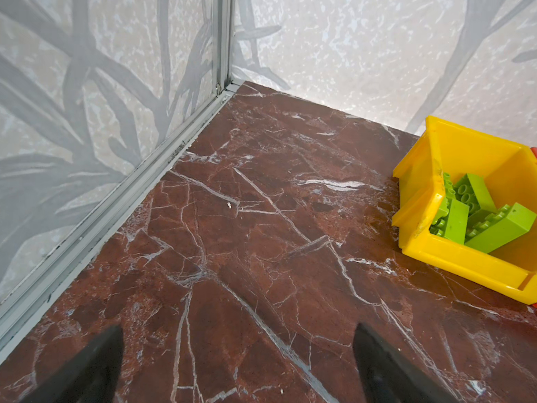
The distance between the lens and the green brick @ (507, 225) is 23.3 cm.
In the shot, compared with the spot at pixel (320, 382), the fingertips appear higher.
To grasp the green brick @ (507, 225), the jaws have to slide right.
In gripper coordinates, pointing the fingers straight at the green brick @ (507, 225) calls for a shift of 27.3 cm right and 3.3 cm down.
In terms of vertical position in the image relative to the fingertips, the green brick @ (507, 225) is further up.
